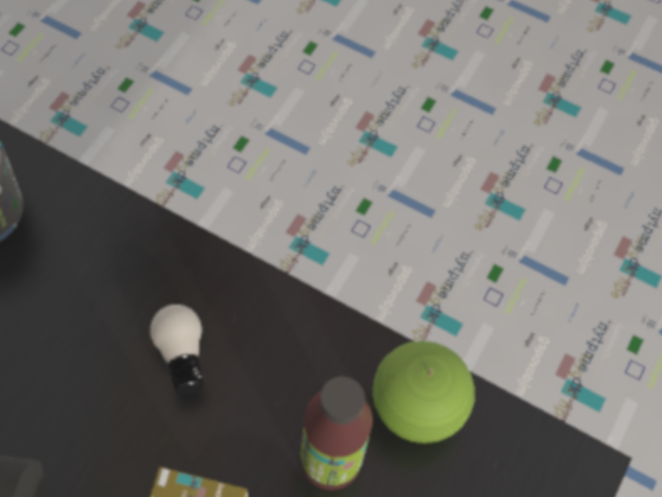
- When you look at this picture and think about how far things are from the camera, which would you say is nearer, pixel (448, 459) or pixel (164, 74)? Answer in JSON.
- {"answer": "pixel (448, 459)"}
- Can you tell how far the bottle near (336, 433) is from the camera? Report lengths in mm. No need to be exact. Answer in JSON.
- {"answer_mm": 772}
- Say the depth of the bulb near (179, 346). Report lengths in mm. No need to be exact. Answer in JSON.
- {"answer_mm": 887}
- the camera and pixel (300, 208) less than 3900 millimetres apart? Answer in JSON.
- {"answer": true}
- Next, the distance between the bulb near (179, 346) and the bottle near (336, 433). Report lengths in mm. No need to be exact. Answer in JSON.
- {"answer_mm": 179}
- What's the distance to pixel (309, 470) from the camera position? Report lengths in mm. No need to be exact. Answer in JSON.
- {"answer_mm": 858}
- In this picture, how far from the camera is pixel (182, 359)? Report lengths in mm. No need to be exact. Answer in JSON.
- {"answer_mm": 885}
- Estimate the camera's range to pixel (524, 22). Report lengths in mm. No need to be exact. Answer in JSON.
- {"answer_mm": 2024}
